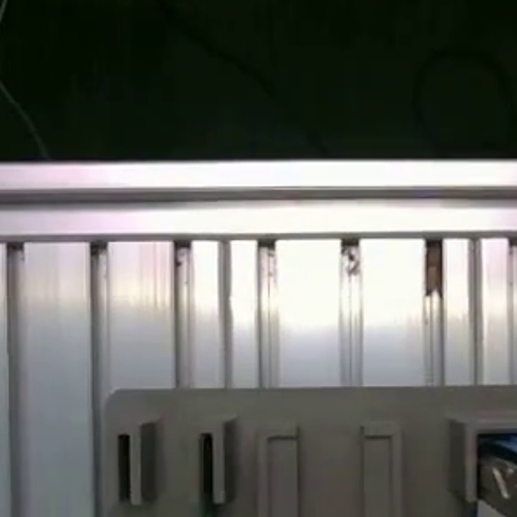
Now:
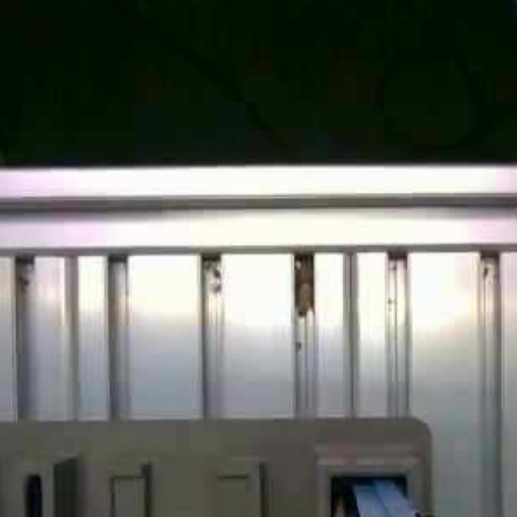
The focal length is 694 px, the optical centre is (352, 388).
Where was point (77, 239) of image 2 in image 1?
[231, 225]
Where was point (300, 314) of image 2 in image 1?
[427, 294]
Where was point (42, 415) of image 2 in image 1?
[199, 383]
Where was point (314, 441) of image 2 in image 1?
[447, 407]
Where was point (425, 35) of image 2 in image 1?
[459, 37]
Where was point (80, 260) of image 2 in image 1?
[233, 244]
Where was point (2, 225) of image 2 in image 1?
[162, 212]
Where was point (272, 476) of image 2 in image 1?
[409, 438]
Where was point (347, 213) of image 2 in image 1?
[472, 203]
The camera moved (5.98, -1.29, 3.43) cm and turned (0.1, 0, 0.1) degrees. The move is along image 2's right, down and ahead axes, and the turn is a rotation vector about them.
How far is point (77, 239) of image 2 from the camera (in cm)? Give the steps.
In image 1: (231, 225)
Lens distortion: small
Corrected for the turn = (231, 225) rotated by (-0.1, 0, -0.1) degrees = (231, 226)
Shift in x = 231 - 77 = 154 px
Pixels from centre = 231 - 352 = -121 px
Depth = (focal length * move right - pixels from centre * move ahead) / shift = (694 * 5.98 - (-121) * 3.43) / 154 = (4150.12 - (-415.03)) / 154 = 4565.15 / 154 = 29.6 cm
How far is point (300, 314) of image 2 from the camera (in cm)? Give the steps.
In image 1: (427, 294)
Lens distortion: small
Corrected for the turn = (427, 294) rotated by (-0.1, 0, -0.1) degrees = (427, 295)
Shift in x = 427 - 300 = 127 px
Pixels from centre = 427 - 352 = 75 px
Depth = (focal length * move right - pixels from centre * move ahead) / shift = (694 * 5.98 - 75 * 3.43) / 127 = (4150.12 - 257.25) / 127 = 3892.87 / 127 = 30.7 cm
